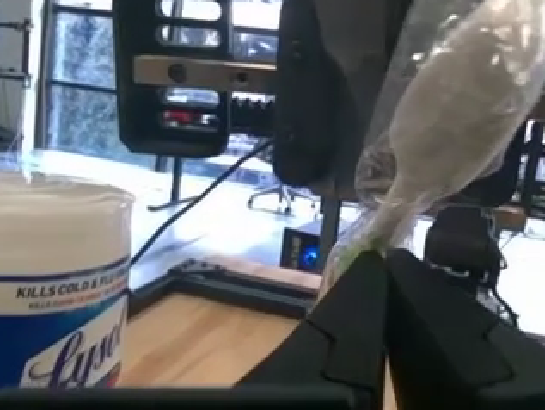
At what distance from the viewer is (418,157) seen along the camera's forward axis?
10.1cm

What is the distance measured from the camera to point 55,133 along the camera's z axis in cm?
542.0

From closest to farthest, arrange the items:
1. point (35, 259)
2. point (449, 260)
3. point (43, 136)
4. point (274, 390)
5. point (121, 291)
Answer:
point (274, 390) → point (35, 259) → point (121, 291) → point (449, 260) → point (43, 136)

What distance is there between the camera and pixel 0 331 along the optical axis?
0.279 m

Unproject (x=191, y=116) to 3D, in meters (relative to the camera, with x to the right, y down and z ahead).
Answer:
(-0.027, -0.030, 0.193)

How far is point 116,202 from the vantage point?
314 millimetres

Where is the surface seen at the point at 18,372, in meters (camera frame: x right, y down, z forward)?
(-0.120, 0.080, 0.285)

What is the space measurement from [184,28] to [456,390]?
152 mm

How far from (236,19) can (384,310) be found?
0.130 meters

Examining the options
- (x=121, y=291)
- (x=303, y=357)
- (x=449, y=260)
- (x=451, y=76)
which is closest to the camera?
(x=303, y=357)

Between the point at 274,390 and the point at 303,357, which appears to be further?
the point at 303,357

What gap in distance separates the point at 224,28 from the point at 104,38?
211.55 inches

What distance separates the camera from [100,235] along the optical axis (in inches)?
11.80

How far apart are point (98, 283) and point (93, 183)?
7.8 centimetres

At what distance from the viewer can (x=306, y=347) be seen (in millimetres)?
67

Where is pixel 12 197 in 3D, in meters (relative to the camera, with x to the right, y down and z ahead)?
(-0.124, -0.004, 0.283)

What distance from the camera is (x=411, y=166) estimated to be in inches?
4.01

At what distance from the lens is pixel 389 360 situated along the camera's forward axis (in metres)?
0.093

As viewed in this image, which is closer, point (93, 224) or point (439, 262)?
point (93, 224)

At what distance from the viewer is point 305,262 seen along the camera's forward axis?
2443 millimetres

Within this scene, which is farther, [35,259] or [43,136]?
[43,136]

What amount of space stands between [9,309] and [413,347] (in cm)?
24.5

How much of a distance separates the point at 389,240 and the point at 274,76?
3.36 inches
